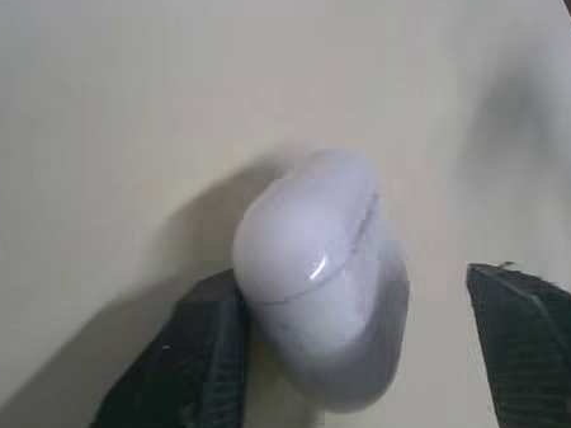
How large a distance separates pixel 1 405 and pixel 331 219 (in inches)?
2.25

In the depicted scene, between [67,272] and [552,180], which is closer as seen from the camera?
[67,272]

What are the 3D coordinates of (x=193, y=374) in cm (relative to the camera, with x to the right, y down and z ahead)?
(-1.2, 2.1, 6.5)

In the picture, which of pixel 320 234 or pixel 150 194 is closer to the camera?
pixel 320 234

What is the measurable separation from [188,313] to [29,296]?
0.027m

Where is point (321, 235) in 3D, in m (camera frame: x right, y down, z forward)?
(0.006, 0.003, 0.076)

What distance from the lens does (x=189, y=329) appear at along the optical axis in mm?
74

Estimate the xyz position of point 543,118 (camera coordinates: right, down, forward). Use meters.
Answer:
(0.168, -0.062, 0.313)

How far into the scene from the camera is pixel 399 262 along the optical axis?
10.3cm

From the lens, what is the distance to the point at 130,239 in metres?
0.096

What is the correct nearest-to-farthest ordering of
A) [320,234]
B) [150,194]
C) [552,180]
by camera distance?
[320,234]
[150,194]
[552,180]

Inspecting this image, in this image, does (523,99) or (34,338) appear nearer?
(34,338)

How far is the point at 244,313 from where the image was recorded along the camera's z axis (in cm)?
8.8

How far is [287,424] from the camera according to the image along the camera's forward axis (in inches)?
4.06

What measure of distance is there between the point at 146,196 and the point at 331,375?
0.164 feet

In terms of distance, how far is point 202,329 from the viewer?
0.073 m

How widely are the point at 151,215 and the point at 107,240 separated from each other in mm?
10

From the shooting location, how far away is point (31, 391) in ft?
0.259

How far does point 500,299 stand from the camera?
0.270 ft

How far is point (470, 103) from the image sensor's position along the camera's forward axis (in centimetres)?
23.7

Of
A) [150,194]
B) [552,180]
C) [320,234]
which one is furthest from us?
[552,180]

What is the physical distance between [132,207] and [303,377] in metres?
0.046

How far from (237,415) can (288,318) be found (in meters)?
0.016
